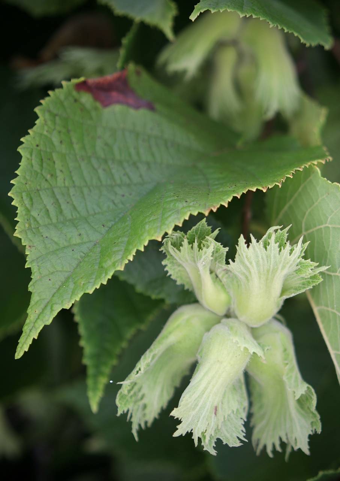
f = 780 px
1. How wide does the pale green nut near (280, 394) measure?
approximately 0.018 metres
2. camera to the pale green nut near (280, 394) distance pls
approximately 0.223 metres
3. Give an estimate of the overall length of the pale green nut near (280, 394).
approximately 0.039 metres
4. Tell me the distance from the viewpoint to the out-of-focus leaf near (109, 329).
approximately 0.272 metres
